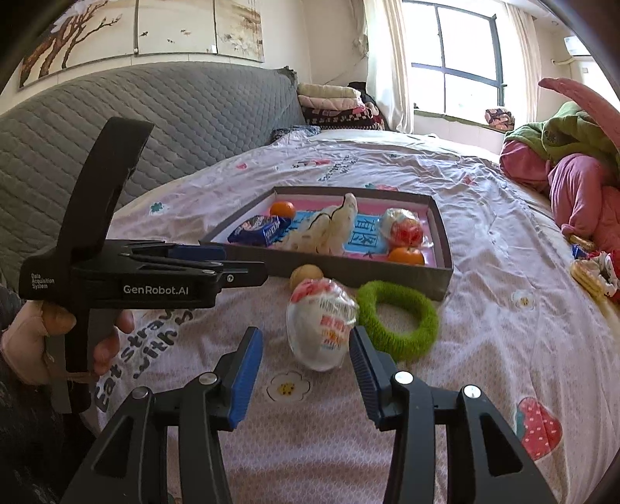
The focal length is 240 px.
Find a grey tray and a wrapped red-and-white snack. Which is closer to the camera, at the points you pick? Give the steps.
Grey tray: pixel (364, 271), depth ≈ 22.5 cm
Wrapped red-and-white snack: pixel (322, 324), depth ≈ 14.5 cm
Depths: 14.5 < 22.5
Closer to the camera: wrapped red-and-white snack
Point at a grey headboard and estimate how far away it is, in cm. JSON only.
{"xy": [193, 116], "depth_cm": 77.9}
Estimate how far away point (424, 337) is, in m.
0.153
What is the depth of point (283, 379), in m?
0.165
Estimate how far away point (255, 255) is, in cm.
26.4
